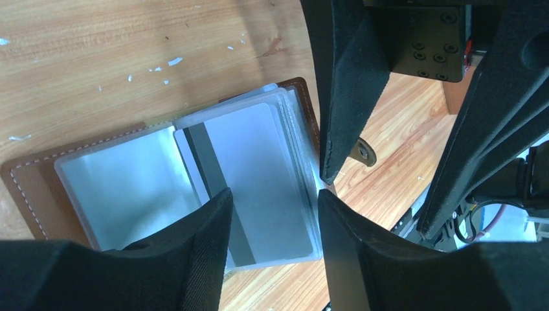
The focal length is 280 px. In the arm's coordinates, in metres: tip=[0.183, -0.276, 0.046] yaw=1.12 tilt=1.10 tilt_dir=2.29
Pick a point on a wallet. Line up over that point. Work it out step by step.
Wallet: pixel (54, 187)
Spot straight below the gripper: (278, 193)
Gap right in the image ≈ -0.096 m
Gap up in the image ≈ 0.001 m
Image right, in the arm's axes = (cos(yaw), sin(yaw)) = (cos(1.12), sin(1.12)) = (0.436, 0.900)
Image up, in the arm's axes = (-sin(yaw), cos(yaw)) = (-0.900, 0.436)
Move = gap right × image right + gap up × image up = -0.096 × (0.436, 0.900) + 0.001 × (-0.900, 0.436) = (-0.043, -0.086) m
Goal = tip + move = (0.183, -0.276) + (-0.043, -0.086) = (0.140, -0.362) m
Length of the move = √((-0.043)² + (-0.086)²) = 0.096 m
Lined up already (within 0.02 m)? 0.096 ≥ 0.02, so no
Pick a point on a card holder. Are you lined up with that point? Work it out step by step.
Card holder: pixel (33, 181)
Spot straight below the gripper: (278, 193)
Gap right in the image ≈ -0.103 m
Gap up in the image ≈ 0.004 m
Image right, in the arm's axes = (cos(yaw), sin(yaw)) = (cos(1.12), sin(1.12)) = (0.436, 0.900)
Image up, in the arm's axes = (-sin(yaw), cos(yaw)) = (-0.900, 0.436)
Move = gap right × image right + gap up × image up = -0.103 × (0.436, 0.900) + 0.004 × (-0.900, 0.436) = (-0.049, -0.091) m
Goal = tip + move = (0.183, -0.276) + (-0.049, -0.091) = (0.134, -0.367) m
Length of the move = √((-0.049)² + (-0.091)²) = 0.103 m
Lined up (within 0.02 m)? 0.103 ≥ 0.02, so no
